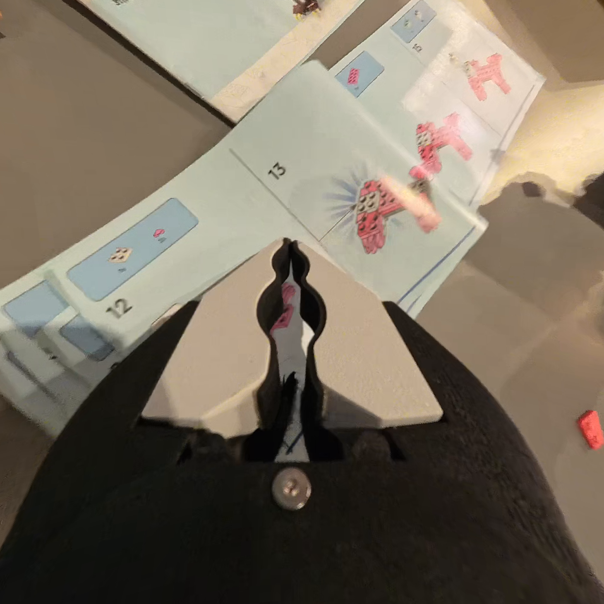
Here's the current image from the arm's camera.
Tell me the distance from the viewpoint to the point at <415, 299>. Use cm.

15.6 centimetres

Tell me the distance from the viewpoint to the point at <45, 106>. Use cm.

12.9 centimetres

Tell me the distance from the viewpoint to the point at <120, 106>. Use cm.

13.9 centimetres

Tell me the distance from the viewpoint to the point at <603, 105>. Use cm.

28.0 centimetres

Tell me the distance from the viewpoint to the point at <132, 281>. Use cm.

12.7 centimetres

